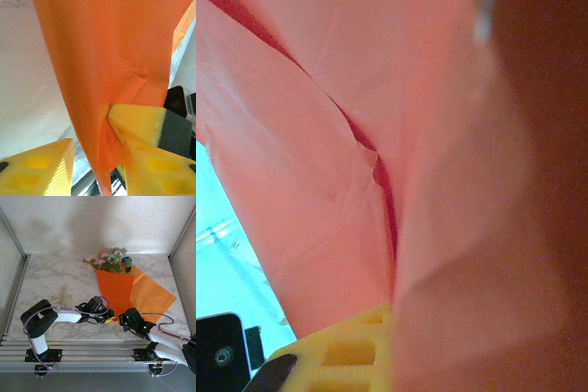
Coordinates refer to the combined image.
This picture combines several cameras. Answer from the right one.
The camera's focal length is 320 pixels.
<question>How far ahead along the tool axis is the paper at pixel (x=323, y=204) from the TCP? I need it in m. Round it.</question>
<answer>approximately 0.06 m</answer>
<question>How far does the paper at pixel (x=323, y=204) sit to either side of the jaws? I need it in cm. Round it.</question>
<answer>left by 3 cm</answer>
